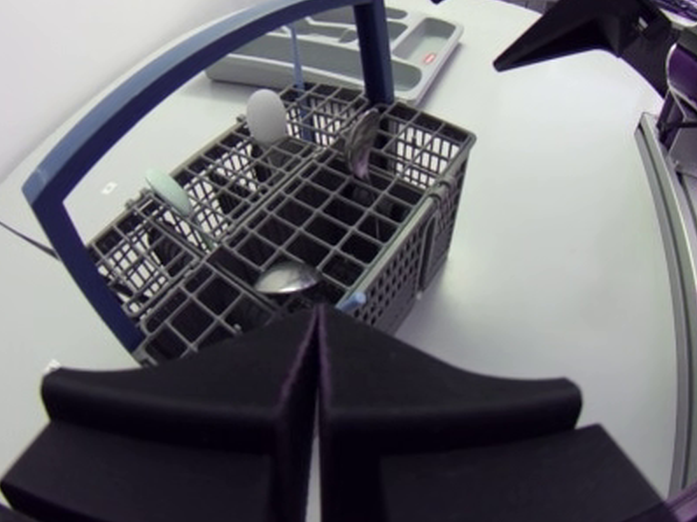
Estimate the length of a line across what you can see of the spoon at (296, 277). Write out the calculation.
True size ~ 2.6 cm
Edge pixels: (260, 277), (319, 277)
Apparent size = 319 - 260 = 59 px
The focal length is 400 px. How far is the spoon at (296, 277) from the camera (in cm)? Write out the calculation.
Distance = focal length * true size / apparent size = 400 * 2.6 / 59 = 17.6 cm
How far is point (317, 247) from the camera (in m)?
0.199
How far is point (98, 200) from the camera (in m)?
0.422
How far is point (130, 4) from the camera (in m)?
0.665
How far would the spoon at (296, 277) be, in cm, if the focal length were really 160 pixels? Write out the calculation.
Distance = focal length * true size / apparent size = 160 * 2.6 / 59 = 7.1 cm
